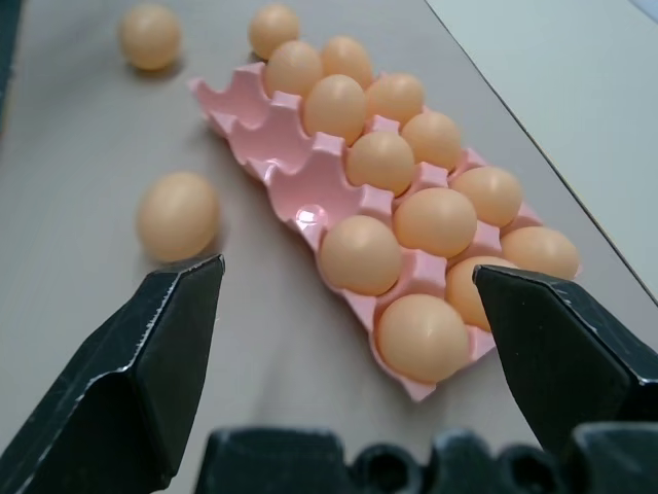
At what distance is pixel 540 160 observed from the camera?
315mm

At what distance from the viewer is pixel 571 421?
0.221 ft

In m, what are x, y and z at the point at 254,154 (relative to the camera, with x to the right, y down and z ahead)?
(-0.043, -0.055, 0.248)

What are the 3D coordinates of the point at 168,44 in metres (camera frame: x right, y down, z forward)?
(-0.109, -0.139, 0.280)

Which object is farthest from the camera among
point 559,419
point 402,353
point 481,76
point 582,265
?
point 481,76

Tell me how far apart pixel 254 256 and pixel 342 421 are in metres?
0.095

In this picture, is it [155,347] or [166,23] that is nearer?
[155,347]

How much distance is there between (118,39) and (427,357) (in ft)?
0.930

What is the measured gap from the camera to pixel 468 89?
35.7 centimetres

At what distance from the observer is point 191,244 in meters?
0.198

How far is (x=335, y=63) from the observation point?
282 millimetres

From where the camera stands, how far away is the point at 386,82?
0.267 meters

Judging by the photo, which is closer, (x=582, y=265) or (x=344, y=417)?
(x=344, y=417)

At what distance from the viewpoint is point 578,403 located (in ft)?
0.216

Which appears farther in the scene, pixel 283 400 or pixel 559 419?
pixel 283 400

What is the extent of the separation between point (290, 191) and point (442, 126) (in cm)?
10.1

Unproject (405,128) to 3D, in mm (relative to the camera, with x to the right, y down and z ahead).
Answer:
(50, -72, 251)

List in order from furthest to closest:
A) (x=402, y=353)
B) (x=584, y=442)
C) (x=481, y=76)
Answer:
(x=481, y=76), (x=402, y=353), (x=584, y=442)

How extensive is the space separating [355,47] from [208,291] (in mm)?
255

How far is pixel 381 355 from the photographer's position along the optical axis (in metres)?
0.182

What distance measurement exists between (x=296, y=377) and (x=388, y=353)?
4.4 cm

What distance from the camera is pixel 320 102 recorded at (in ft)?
0.799
